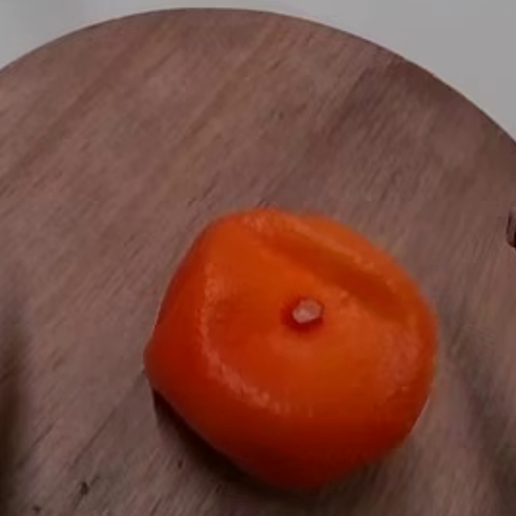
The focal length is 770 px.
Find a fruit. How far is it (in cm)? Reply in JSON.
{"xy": [292, 344], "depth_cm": 10.2}
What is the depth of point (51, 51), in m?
0.15
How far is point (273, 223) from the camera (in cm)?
11.3
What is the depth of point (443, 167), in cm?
15.8
